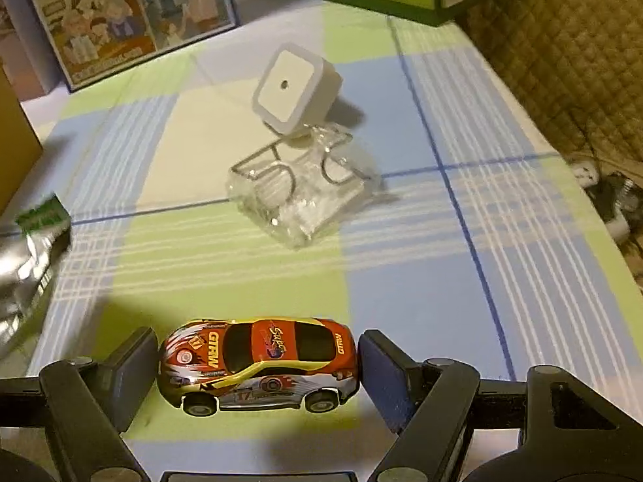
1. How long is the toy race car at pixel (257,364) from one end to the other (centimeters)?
About 5.4 cm.
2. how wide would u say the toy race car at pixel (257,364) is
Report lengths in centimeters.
About 2.5 cm.
